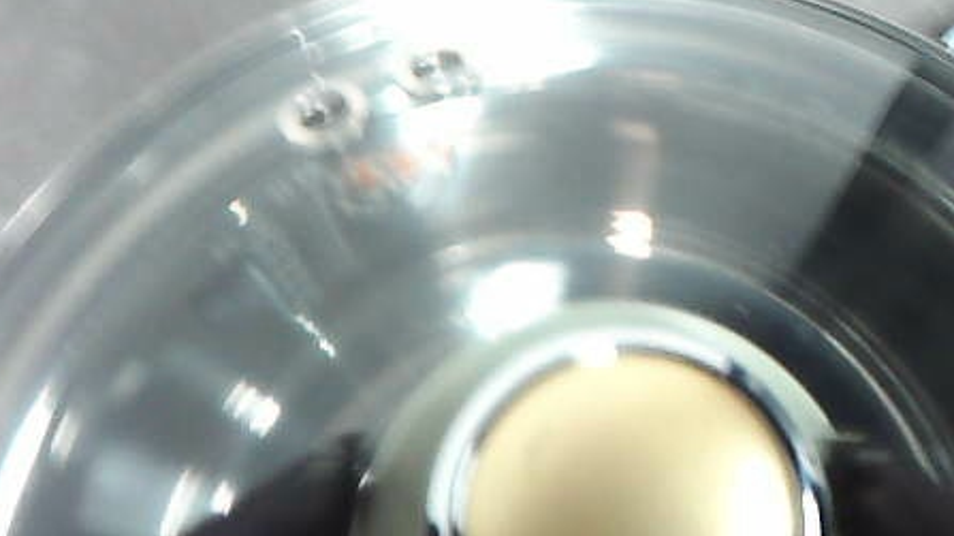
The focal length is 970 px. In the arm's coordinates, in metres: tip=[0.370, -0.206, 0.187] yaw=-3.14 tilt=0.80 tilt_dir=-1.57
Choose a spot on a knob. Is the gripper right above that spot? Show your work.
Knob: at (634, 528)
Where the gripper would land: (596, 462)
Offset right in the image ≈ 0.004 m
Offset up in the image ≈ -0.013 m
Image right, in the arm's axes = (cos(yaw), sin(yaw)) = (cos(-3.14), sin(-3.14)) = (-1.000, -0.002)
Image up, in the arm's axes = (-sin(yaw), cos(yaw)) = (0.002, -1.000)
Move = offset right * image right + offset up * image up = 0.004 * (-1.000, -0.002) + (-0.013) * (0.002, -1.000) = (-0.004, 0.013) m
Target = tip + move = (0.370, -0.206) + (-0.004, 0.013) = (0.366, -0.193) m
Length of the move = sqrt((-0.004)^2 + 0.013^2) = 0.014 m
Lined up (within 0.02 m)? 0.014 < 0.02, so yes
